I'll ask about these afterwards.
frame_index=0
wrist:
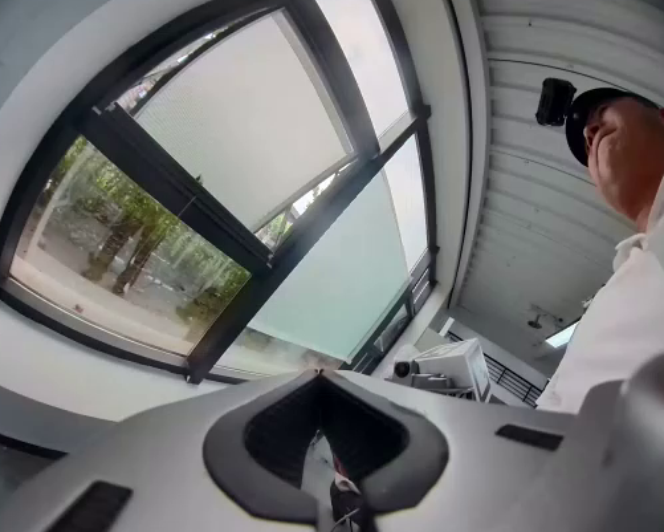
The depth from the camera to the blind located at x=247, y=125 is 73.8 cm.
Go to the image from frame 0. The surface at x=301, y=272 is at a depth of 113.2 cm.
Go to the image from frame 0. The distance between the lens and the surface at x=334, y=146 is 98.6 cm.
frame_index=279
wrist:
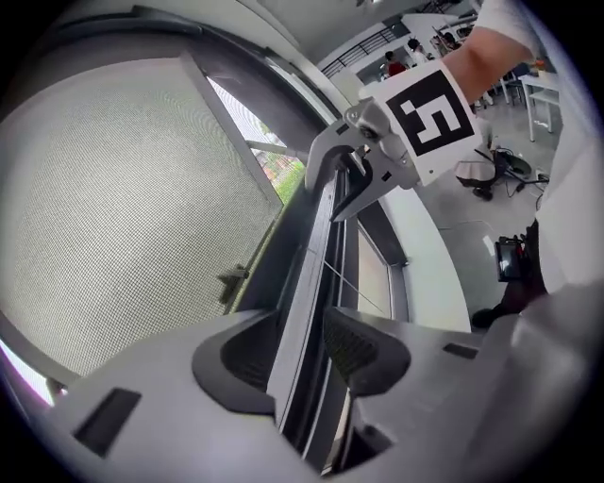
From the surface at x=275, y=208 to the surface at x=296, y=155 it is 24.5 cm.
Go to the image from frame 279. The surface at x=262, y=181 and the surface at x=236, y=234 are 25.4 cm apart.
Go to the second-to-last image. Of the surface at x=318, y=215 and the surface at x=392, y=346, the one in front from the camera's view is the surface at x=318, y=215.
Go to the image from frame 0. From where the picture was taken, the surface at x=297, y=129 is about 85.0 cm away.
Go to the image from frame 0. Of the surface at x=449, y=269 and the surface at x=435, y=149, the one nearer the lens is the surface at x=435, y=149.
